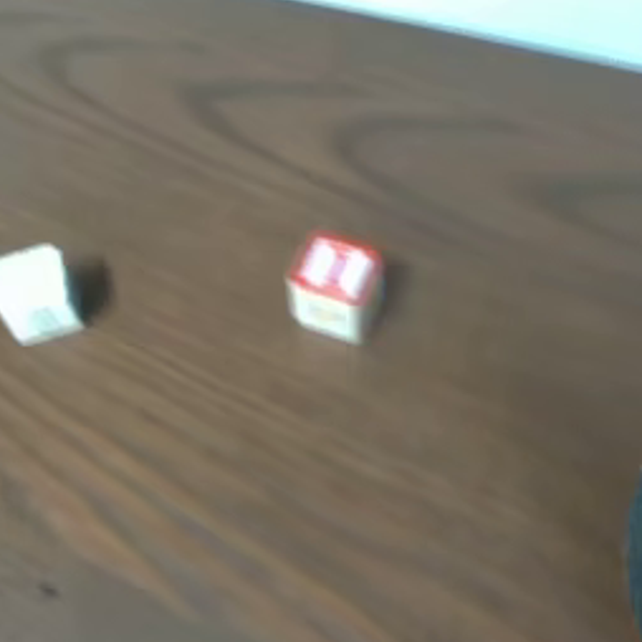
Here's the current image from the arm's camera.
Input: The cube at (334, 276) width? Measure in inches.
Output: roughly 1.6 inches
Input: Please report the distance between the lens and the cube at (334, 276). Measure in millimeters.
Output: roughly 342 millimeters
